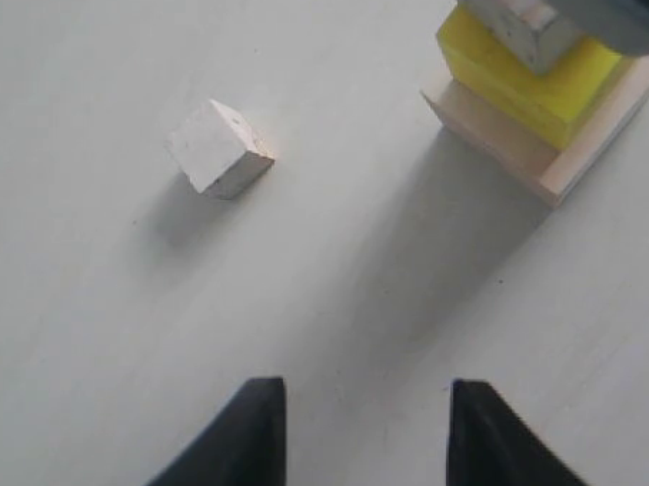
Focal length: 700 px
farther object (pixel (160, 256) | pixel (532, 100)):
Pixel (160, 256).
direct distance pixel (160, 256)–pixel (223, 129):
0.103 m.
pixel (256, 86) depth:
0.436 m.
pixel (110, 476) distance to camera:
0.459 m.
